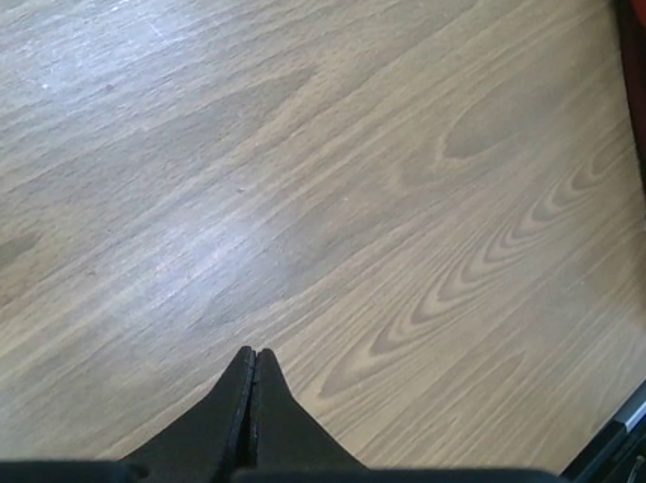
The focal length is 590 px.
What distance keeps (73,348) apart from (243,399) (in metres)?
0.128

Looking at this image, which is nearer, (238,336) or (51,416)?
(51,416)

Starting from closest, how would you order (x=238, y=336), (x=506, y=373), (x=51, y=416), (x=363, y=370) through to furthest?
(x=51, y=416) < (x=238, y=336) < (x=363, y=370) < (x=506, y=373)

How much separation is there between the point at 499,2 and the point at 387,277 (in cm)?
15.6

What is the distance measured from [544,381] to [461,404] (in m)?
0.079

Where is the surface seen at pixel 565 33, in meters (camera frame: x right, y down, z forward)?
(0.139, -0.119, 0.357)

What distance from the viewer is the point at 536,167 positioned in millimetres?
357

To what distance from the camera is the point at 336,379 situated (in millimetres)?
284

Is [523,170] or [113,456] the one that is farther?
[523,170]

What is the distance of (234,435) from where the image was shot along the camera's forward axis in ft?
0.287

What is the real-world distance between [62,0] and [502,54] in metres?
0.225

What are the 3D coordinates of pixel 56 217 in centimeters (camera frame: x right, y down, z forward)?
(-9.3, -0.8, 20.0)

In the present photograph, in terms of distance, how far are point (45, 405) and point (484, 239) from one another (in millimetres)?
239

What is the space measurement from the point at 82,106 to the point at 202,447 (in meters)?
0.157

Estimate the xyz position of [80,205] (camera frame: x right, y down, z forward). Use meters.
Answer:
(-0.086, -0.013, 0.205)

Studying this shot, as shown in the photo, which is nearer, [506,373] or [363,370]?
[363,370]

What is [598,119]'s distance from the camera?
1.274ft

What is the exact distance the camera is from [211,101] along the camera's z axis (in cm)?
23.1

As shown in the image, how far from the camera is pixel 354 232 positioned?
0.920ft

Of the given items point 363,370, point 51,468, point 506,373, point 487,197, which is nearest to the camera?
point 51,468

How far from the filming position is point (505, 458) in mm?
375

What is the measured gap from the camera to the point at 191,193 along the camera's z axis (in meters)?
0.230

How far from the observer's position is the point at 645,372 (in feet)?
1.548
